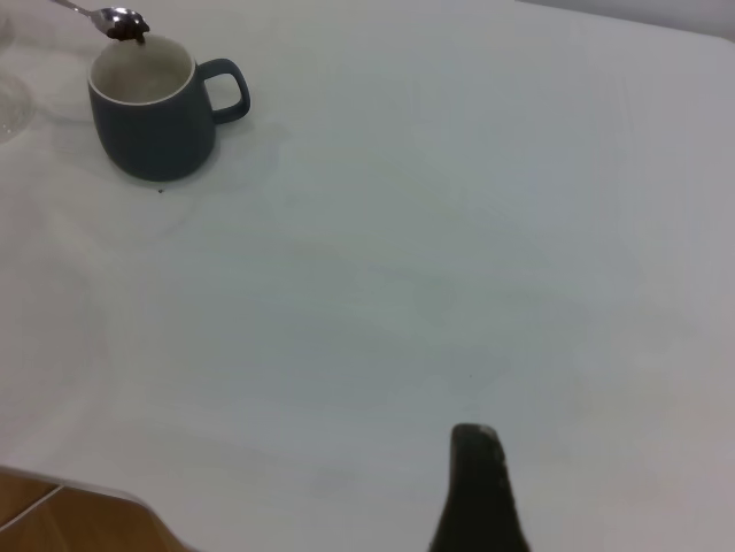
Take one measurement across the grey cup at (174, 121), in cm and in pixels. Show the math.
Real size ≈ 11.1 cm
Edge pixels: (156, 36), (186, 175)
Apparent size = √((186 - 156)² + (175 - 36)²) = 142 px
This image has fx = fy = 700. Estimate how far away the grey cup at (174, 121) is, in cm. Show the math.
Distance = focal length · real size / apparent size = 700 · 11.1 / 142 = 54.7 cm
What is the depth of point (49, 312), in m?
0.52
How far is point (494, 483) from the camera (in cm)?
10.3
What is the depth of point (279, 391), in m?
0.50
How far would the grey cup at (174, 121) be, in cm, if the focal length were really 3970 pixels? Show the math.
Distance = focal length · real size / apparent size = 3970 · 11.1 / 142 = 310.3 cm
